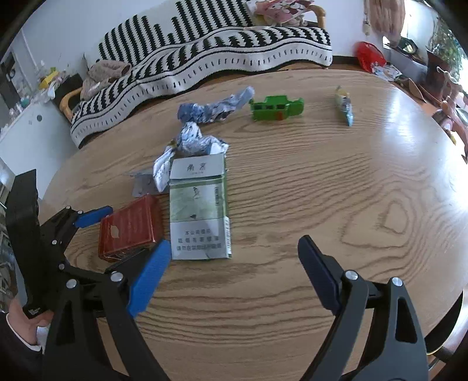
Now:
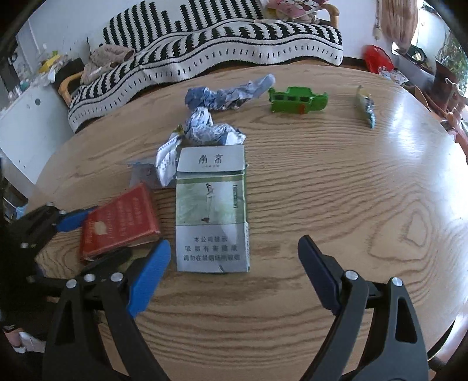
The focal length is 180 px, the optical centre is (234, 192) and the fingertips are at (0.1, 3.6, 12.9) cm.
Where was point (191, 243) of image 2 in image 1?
[182, 236]
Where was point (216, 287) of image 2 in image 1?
[204, 273]
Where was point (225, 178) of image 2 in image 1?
[208, 181]
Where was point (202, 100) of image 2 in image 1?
[191, 115]
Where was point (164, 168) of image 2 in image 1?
[160, 176]
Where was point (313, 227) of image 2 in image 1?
[287, 220]
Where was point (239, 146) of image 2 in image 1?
[221, 155]
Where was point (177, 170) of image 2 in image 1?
[170, 177]
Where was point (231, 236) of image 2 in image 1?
[213, 229]
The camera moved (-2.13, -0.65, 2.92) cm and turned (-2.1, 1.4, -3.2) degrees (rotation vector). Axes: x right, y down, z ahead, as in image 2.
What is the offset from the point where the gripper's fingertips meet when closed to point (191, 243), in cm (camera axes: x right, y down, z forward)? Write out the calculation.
Same point in image 1: (182, 236)
Lens distortion: small
Corrected for the turn = (182, 236) rotated by (2.1, -1.4, 3.2) degrees = (175, 226)
Shift in y = 226 - 243 = -17 px
Pixels from centre = 226 - 192 = 34 px
Depth = (focal length * move down - pixels from centre * move ahead) / shift = (180 * (-0.65) - 34 * 2.92) / (-17) = (-117 - 99.28) / (-17) = -216.28 / (-17) = 12.7 cm
Right of the camera ≈ -3.3 cm
Down from the camera ≈ 3.8 cm
From the fingertips = (right, down, depth) - fingertips = (-3.3, 3.8, 12.7) - (0.1, 3.6, 12.9) = (-3.4, 0.2, -0.2) cm
Would the fingertips close on that exact spot? maybe
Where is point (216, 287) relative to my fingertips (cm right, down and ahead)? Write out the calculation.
Same point in image 1: (204, 273)
Lens distortion: too large to triangulate
Depth ≈ 12.4 cm
Right of the camera ≈ -1.4 cm
Down from the camera ≈ 7.3 cm
From the fingertips = (right, down, depth) - fingertips = (-1.4, 7.3, 12.4) - (0.1, 3.6, 12.9) = (-1.5, 3.7, -0.5) cm
Would the fingertips close on that exact spot? no
